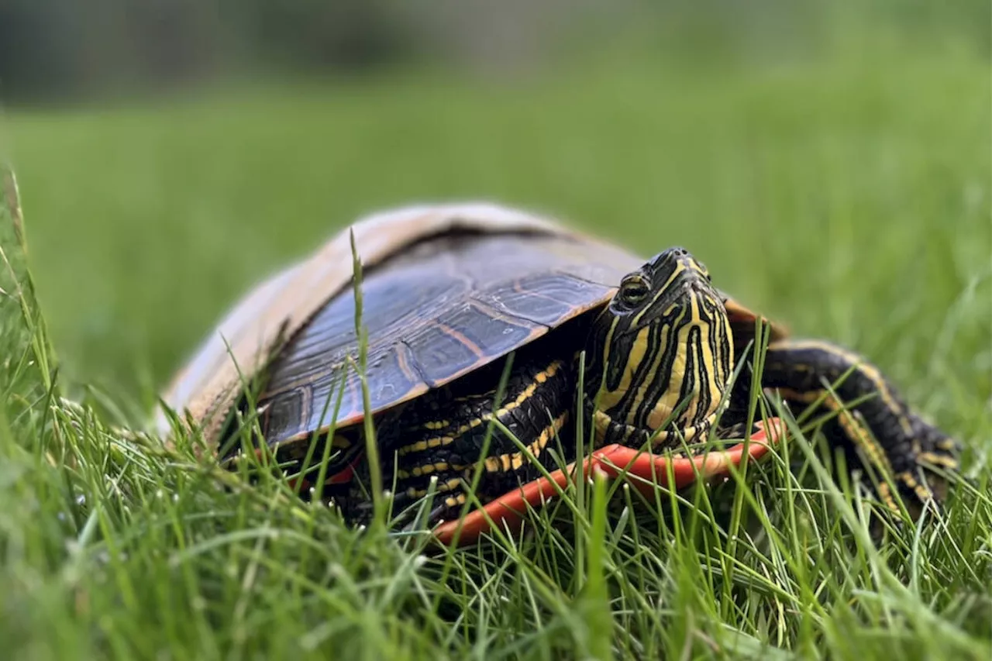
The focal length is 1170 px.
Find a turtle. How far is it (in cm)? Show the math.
Position in the image: (521, 375)
Edges: (194, 357), (955, 446)
Span in the image = √((955 - 194)² + (446 - 357)²) = 766 px
Physical span ≈ 13.5 cm
Distance from the camera = focal length × physical span / span in the image = 1170 × 13.5 / 766 = 20.6 cm
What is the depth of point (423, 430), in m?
0.20
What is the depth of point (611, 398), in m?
0.20
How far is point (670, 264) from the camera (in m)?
0.20
